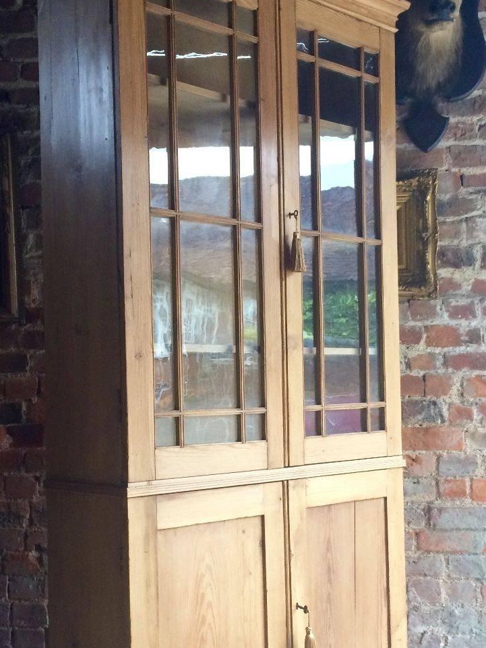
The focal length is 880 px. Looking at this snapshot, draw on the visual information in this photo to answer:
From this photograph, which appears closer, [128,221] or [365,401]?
[128,221]

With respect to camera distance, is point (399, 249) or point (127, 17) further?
point (399, 249)

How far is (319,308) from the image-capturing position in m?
2.47

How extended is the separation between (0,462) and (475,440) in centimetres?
174

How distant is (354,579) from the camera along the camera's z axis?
2.49m

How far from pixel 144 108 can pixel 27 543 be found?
70.5 inches

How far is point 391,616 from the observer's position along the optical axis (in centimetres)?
257

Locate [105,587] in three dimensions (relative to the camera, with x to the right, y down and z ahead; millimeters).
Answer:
(-319, 610, 2004)

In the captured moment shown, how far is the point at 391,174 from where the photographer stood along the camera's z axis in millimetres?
2721

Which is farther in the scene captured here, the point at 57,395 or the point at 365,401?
the point at 365,401

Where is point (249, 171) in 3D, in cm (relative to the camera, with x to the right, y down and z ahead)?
(2, -39, 232)

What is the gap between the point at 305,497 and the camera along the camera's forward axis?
2363 mm

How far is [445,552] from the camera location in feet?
10.4

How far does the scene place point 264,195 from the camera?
2334mm

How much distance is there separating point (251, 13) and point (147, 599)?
4.92ft

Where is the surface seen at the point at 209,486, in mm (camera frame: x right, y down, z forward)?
(-82, 393, 2114)

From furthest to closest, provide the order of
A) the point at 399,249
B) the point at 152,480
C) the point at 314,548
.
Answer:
the point at 399,249 > the point at 314,548 > the point at 152,480

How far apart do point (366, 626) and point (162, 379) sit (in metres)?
1.01

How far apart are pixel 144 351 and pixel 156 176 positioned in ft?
1.38

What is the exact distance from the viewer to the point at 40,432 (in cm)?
320

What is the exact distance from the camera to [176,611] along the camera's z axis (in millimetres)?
2035

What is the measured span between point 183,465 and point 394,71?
154cm

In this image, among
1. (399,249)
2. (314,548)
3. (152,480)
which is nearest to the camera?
(152,480)
